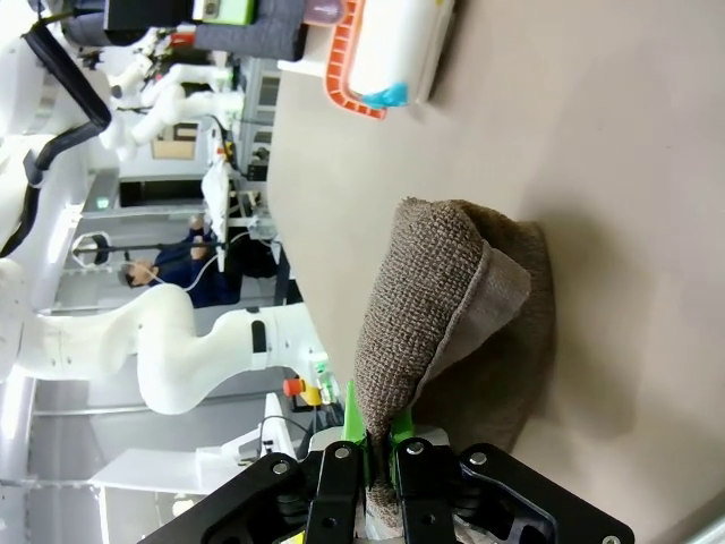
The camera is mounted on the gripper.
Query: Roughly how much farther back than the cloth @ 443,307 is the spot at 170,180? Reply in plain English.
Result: The difference in camera distance, the spot at 170,180 minus the cloth @ 443,307, is 190.3 inches.
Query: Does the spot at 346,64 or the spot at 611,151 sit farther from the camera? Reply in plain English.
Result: Of the spot at 346,64 and the spot at 611,151, the more remote from the camera is the spot at 346,64.
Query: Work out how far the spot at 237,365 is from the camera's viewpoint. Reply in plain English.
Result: Relative to the camera, the spot at 237,365 sits at a depth of 25.9 inches.
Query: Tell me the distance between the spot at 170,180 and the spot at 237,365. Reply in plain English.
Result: distance from the spot at 170,180 to the spot at 237,365 is roughly 200.4 inches
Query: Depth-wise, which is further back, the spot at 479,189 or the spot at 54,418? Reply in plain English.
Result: In terms of distance to the camera, between the spot at 479,189 and the spot at 54,418 the larger belongs to the spot at 54,418.
